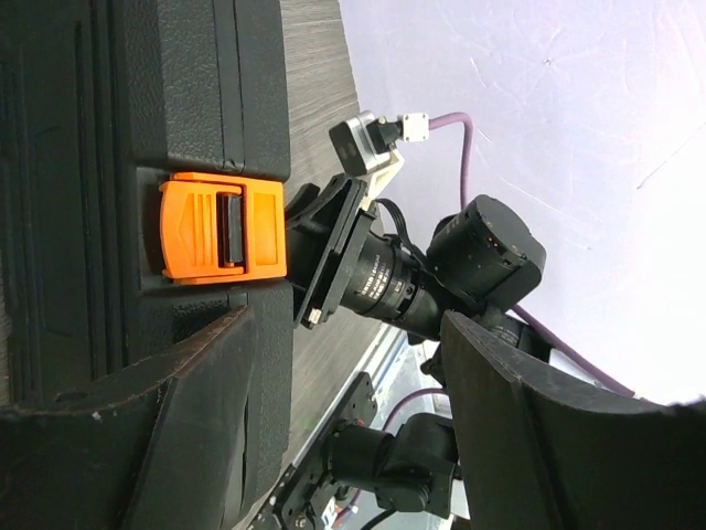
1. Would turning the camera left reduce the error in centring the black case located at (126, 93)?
yes
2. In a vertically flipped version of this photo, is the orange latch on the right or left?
left
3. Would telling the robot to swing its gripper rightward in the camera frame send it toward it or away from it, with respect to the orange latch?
away from it
